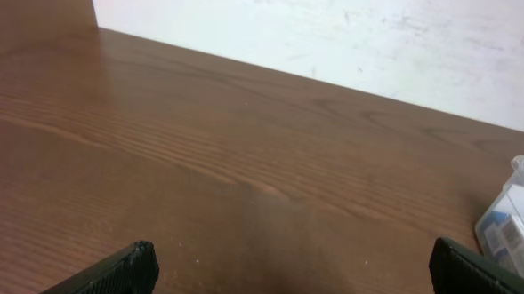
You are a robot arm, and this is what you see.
Is the container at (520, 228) further left than the gripper is? Write 1 for yes and 0 for no.
0

How far forward of the tool tip is the container, along the tool axis? In cm, please.
Close to 14.2 cm.

